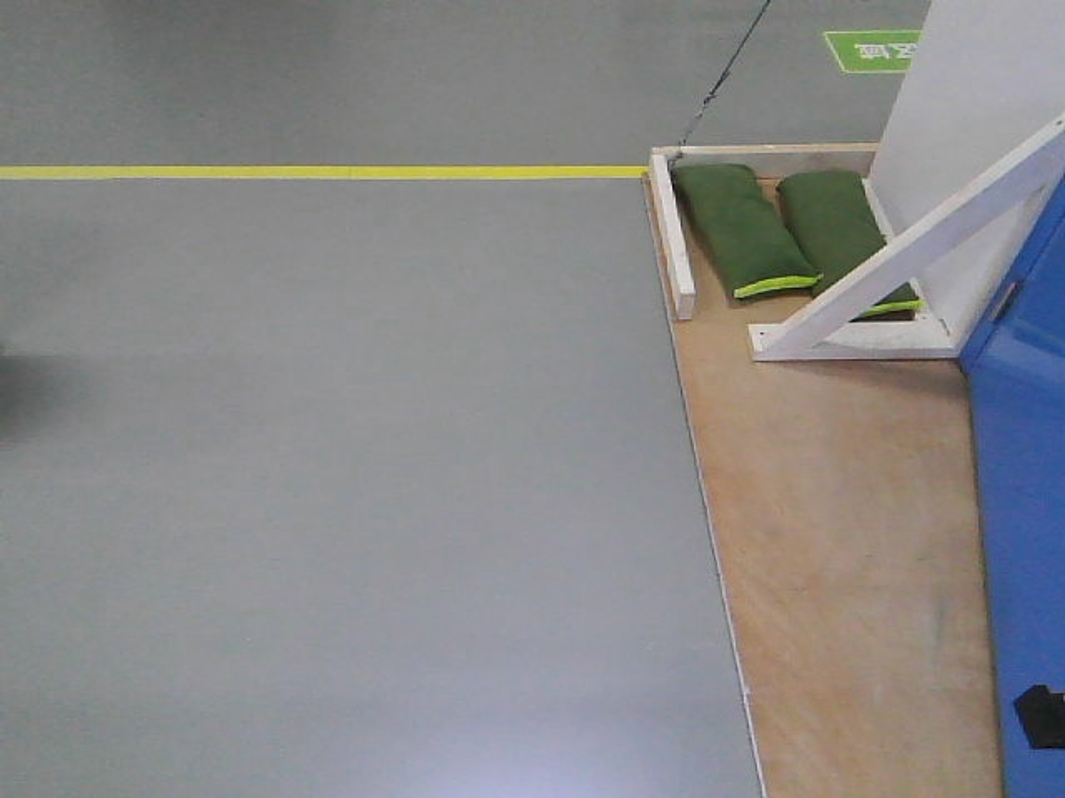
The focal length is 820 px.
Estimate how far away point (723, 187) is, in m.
1.956
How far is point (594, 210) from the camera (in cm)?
206.3
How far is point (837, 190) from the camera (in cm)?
195.6
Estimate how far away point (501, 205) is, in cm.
207.8
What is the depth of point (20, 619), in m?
1.357
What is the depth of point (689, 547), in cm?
144.7
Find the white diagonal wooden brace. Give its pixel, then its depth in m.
(851, 295), 1.580 m
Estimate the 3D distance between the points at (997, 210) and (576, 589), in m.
0.985
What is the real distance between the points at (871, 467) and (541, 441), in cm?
62.5
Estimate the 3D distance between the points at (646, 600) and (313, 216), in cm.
130.7
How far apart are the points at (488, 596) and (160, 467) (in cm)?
69.9
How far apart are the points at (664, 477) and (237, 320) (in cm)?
101.8
